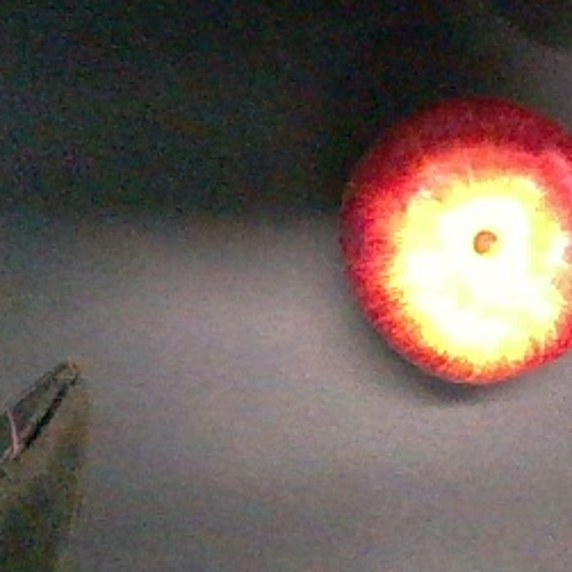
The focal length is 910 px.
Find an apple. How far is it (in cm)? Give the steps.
Position in the image: (479, 224)
Endpoints: (423, 109), (537, 365)
Size in pixels = √((537 - 423)² + (365 - 109)²) = 280 px
True size ≈ 7.4 cm
Distance = focal length · true size / size in pixels = 910 · 7.4 / 280 = 24.1 cm
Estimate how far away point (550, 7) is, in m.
0.310
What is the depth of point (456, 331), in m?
0.232
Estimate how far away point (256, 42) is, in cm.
30.4
